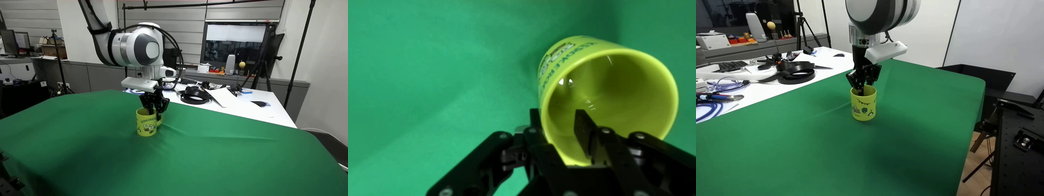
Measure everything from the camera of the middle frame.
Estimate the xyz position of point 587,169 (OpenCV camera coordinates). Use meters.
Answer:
(0.031, 0.033, 0.095)

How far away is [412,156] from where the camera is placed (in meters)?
0.27

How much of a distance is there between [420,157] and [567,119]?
20.2 cm

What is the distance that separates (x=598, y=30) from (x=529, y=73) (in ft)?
0.26

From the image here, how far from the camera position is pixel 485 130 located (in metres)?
0.25

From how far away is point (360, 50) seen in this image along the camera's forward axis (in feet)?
0.70

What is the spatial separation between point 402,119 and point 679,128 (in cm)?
33.5

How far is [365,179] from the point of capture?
0.28 m

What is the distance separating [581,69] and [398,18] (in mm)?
192

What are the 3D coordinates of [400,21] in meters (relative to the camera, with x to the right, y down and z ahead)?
(-0.123, -0.077, 0.201)

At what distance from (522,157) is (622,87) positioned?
119mm

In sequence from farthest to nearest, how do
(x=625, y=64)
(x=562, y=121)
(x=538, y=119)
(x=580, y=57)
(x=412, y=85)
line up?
(x=412, y=85) → (x=562, y=121) → (x=625, y=64) → (x=538, y=119) → (x=580, y=57)

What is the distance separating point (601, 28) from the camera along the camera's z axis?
0.651 feet

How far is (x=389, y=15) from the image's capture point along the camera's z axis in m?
0.20

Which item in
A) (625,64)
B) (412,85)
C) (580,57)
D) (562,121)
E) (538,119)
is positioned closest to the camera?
(580,57)

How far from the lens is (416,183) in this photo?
0.28 metres

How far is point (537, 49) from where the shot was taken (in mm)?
208

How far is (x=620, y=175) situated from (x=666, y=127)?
7.2 centimetres

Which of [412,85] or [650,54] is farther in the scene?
[412,85]

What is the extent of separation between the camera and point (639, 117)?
0.496ft

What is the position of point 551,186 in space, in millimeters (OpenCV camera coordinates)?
(10, 32, 74)

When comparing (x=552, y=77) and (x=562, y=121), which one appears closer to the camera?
(x=552, y=77)

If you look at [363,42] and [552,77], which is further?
[363,42]
